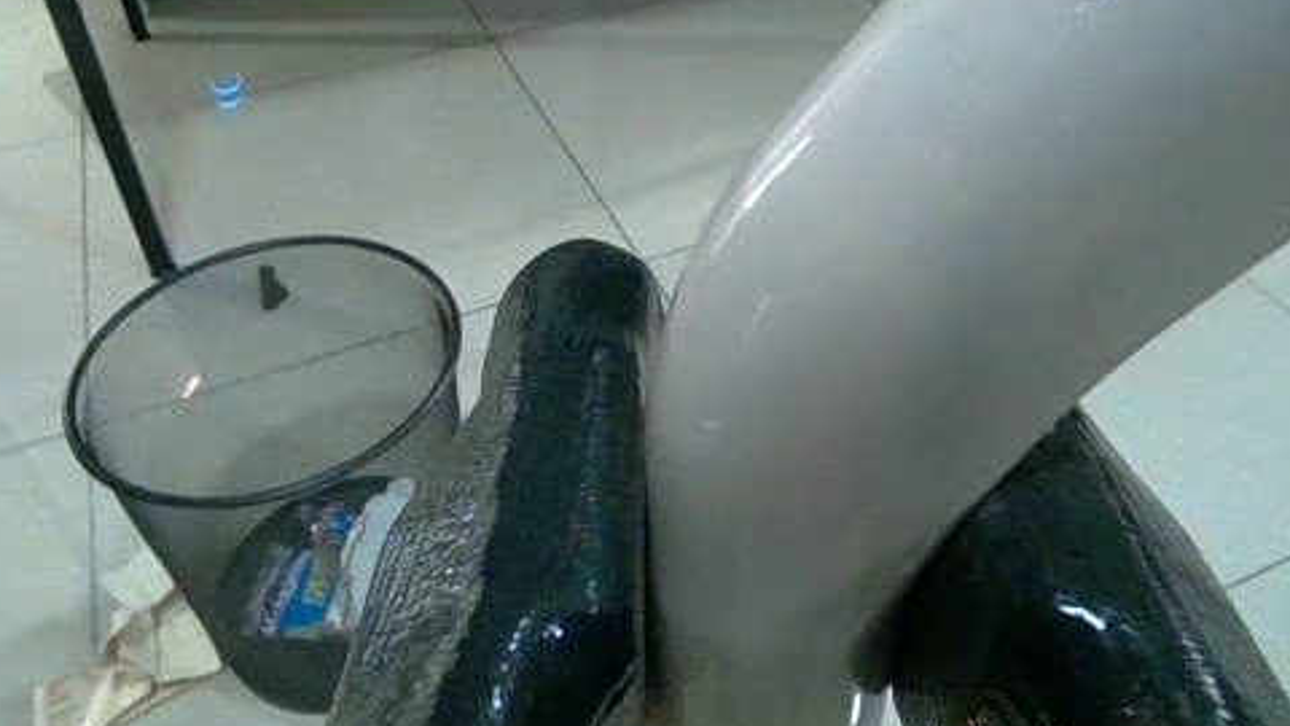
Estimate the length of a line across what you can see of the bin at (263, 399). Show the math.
True size ≈ 24.8 cm
Endpoints: (178, 587), (338, 237)
Size in pixels = √((338 − 178)² + (587 − 237)²) = 385 px
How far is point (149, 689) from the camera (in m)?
0.745
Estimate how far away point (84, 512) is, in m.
0.856
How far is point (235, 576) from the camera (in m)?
0.668
